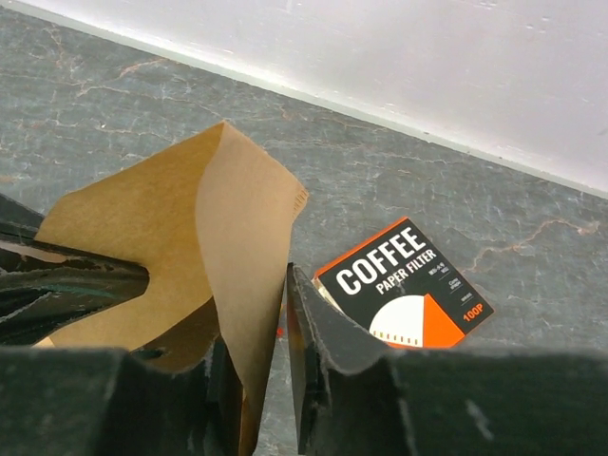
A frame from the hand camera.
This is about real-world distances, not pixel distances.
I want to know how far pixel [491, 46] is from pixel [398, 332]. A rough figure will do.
around 34 centimeters
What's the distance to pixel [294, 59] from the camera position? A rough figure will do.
around 58 centimeters
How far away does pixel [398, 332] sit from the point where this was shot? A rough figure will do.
around 41 centimeters
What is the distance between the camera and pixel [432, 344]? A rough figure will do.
around 41 centimeters
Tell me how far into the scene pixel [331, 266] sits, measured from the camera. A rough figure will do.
around 43 centimeters
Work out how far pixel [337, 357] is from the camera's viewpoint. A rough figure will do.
around 7 centimeters
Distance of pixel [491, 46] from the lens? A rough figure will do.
around 48 centimeters
